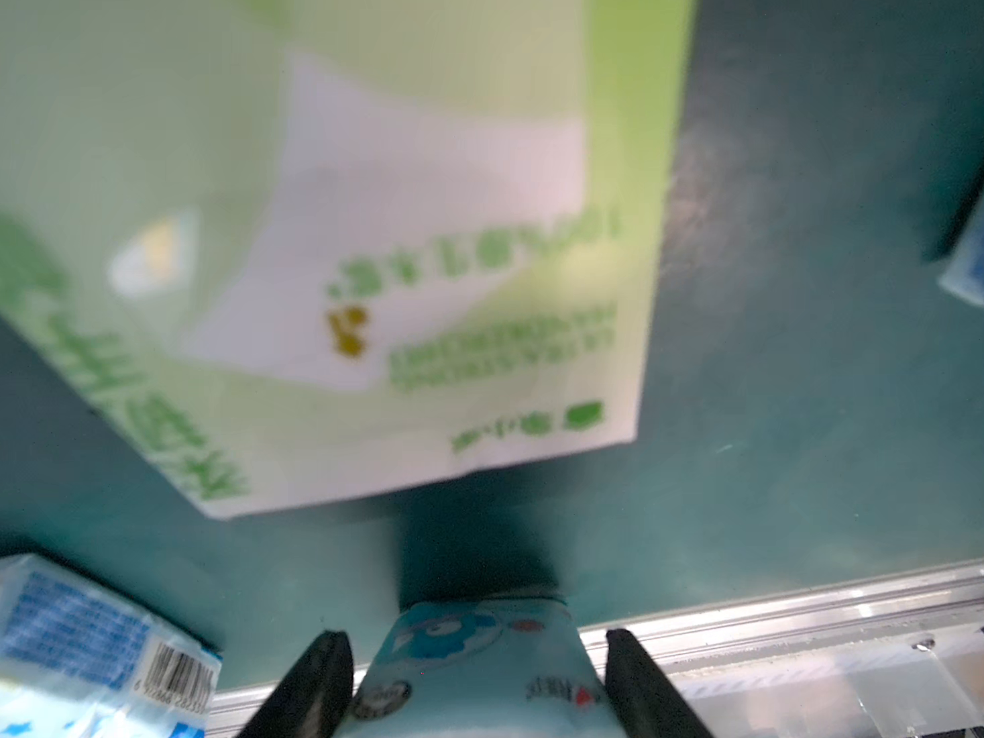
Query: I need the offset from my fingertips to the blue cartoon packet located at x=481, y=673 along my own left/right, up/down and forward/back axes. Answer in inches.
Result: 0.0 inches right, 0.3 inches down, 0.1 inches back
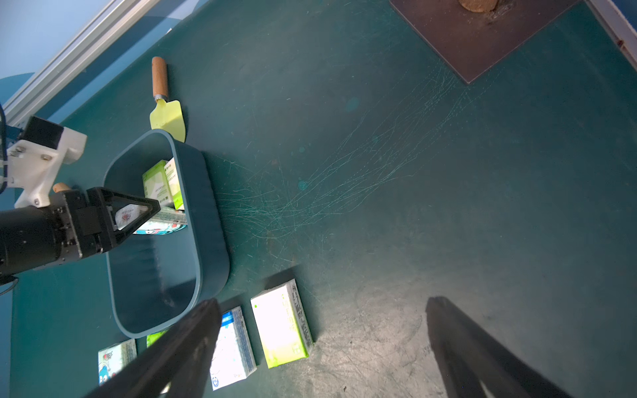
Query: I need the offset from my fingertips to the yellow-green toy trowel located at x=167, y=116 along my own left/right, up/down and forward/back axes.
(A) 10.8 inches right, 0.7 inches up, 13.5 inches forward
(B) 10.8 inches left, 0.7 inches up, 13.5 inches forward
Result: B
